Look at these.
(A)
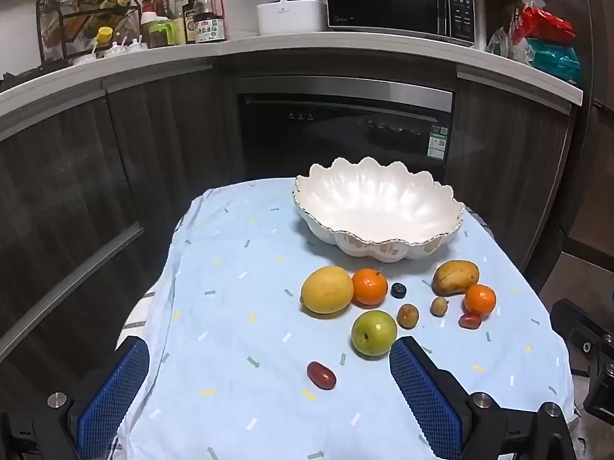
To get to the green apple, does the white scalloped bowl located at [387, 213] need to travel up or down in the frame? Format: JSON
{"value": "down"}

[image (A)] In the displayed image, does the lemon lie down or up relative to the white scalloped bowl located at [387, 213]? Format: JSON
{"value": "down"}

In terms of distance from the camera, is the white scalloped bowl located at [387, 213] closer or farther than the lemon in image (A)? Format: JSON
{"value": "farther"}

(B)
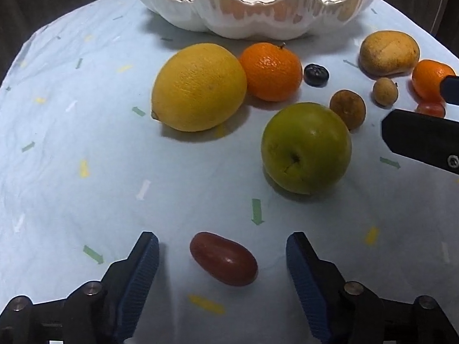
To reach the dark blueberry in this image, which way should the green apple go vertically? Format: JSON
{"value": "up"}

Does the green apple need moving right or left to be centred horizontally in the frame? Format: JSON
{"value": "left"}

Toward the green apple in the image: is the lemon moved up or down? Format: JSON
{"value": "down"}

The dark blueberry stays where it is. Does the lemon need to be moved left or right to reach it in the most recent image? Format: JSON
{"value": "right"}

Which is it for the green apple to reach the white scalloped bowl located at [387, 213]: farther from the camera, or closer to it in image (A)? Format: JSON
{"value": "farther"}

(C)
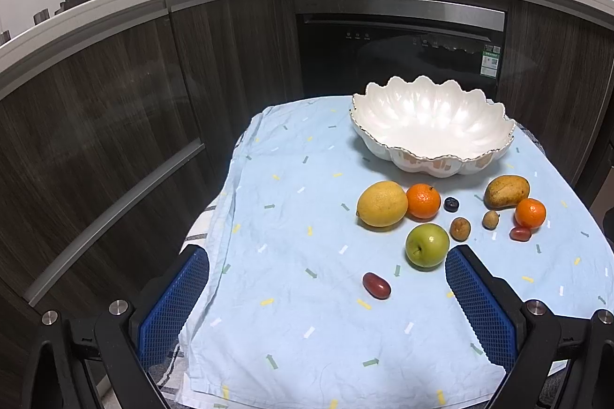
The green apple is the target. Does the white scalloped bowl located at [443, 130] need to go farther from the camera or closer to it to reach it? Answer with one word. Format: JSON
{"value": "closer"}

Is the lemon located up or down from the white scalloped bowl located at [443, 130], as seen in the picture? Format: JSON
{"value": "down"}

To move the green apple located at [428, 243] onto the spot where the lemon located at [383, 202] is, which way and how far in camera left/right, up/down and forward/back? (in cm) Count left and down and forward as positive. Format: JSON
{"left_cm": 4.0, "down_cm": -3.7, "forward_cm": 4.8}

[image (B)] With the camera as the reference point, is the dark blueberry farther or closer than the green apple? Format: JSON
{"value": "farther"}

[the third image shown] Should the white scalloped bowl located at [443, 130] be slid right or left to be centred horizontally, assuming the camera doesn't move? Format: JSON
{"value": "left"}

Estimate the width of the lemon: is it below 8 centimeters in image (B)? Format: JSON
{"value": true}

